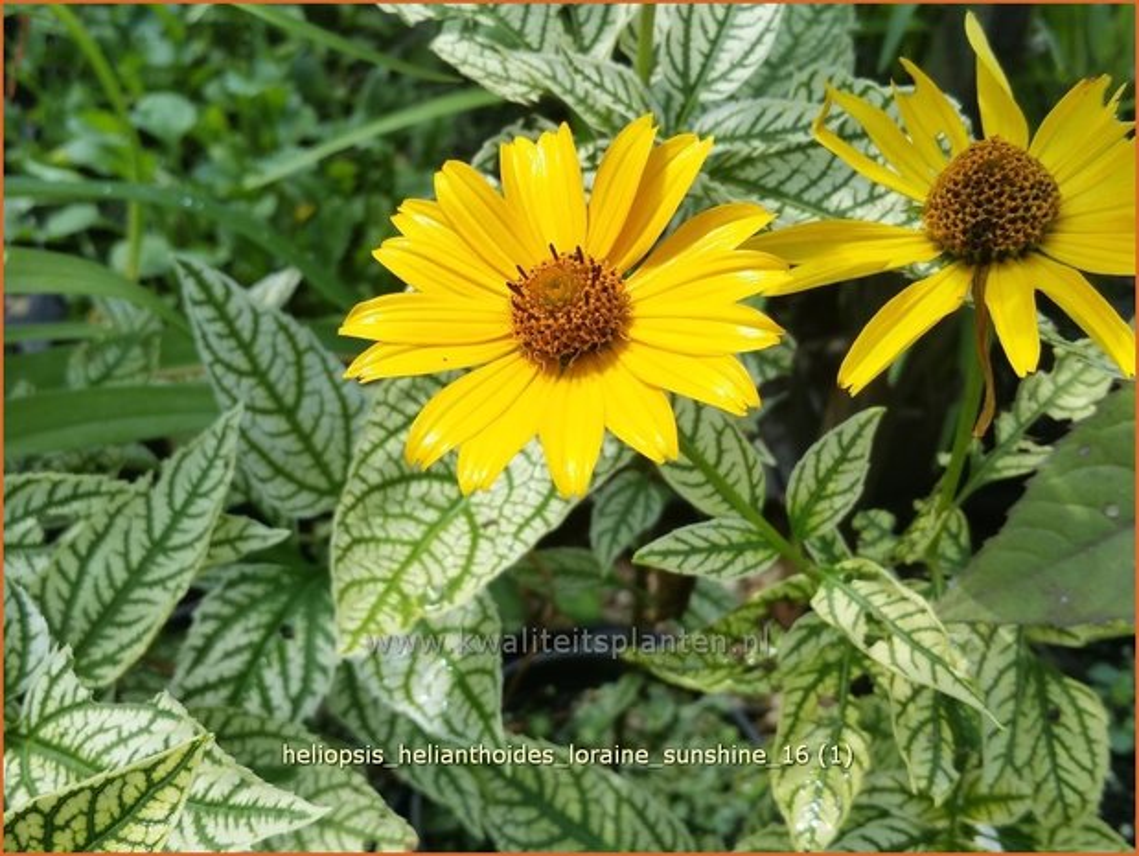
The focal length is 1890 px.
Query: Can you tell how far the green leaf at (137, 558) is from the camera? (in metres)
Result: 0.324
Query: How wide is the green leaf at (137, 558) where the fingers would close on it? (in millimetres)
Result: 21
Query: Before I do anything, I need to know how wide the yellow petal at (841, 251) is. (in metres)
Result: 0.008
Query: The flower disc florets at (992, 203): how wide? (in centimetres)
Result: 2.0
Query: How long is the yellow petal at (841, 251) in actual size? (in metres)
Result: 0.028
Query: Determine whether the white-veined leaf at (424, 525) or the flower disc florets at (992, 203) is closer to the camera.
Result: flower disc florets
